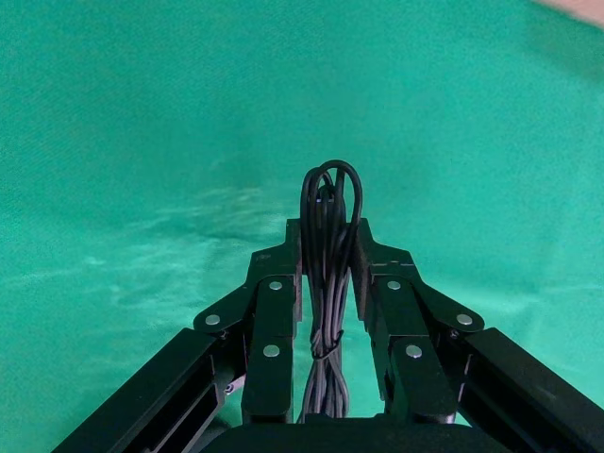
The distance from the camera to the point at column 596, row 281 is 25.9 centimeters.
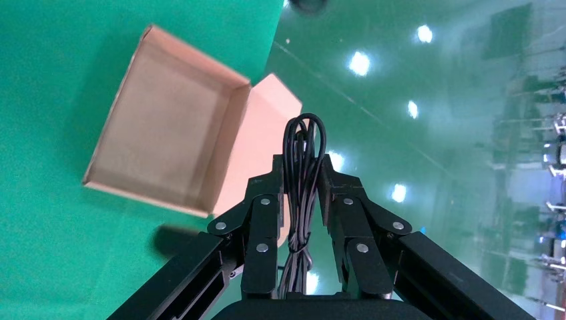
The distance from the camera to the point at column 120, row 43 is 41.8 centimeters.
